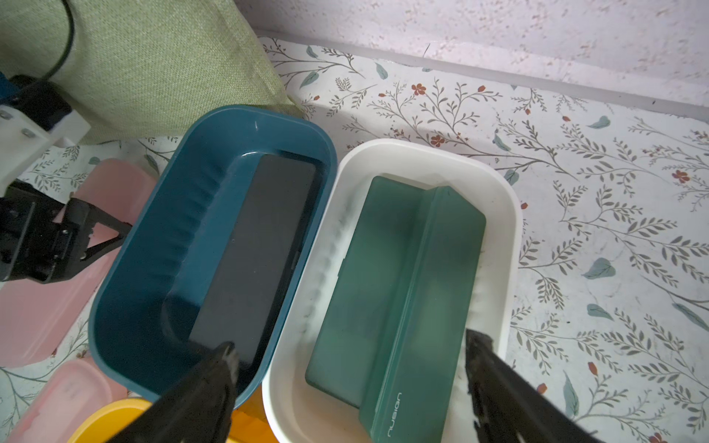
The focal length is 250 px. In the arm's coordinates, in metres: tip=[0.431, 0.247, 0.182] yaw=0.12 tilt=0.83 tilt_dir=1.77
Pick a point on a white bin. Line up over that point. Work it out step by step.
White bin: at (510, 229)
Going straight down, the gripper lands at: (365, 335)
Error right in the image ≈ 0.125 m
Error up in the image ≈ 0.081 m
Image right, in the arm's axes = (cos(yaw), sin(yaw)) = (cos(0.12), sin(0.12)) = (0.993, 0.120)
Image up, in the arm's axes = (-sin(yaw), cos(yaw)) = (-0.120, 0.993)
Move = error right · image right + error up · image up = 0.125 · (0.993, 0.120) + 0.081 · (-0.120, 0.993) = (0.114, 0.095) m
New position = tip + move = (0.431, 0.247) + (0.114, 0.095) = (0.545, 0.342) m
Length of the move = √(0.114² + 0.095²) = 0.148 m
Already lined up (within 0.02 m)? 0.148 ≥ 0.02, so no
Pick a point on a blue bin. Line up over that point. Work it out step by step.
Blue bin: at (115, 287)
Going straight down, the gripper lands at: (365, 335)
Error right in the image ≈ -0.219 m
Error up in the image ≈ 0.035 m
Image right, in the arm's axes = (cos(yaw), sin(yaw)) = (cos(0.12), sin(0.12)) = (0.993, 0.120)
Image up, in the arm's axes = (-sin(yaw), cos(yaw)) = (-0.120, 0.993)
Move = error right · image right + error up · image up = -0.219 · (0.993, 0.120) + 0.035 · (-0.120, 0.993) = (-0.222, 0.008) m
New position = tip + move = (0.431, 0.247) + (-0.222, 0.008) = (0.209, 0.255) m
Length of the move = √((-0.222)² + 0.008²) = 0.222 m
Already lined up (within 0.02 m)? 0.222 ≥ 0.02, so no
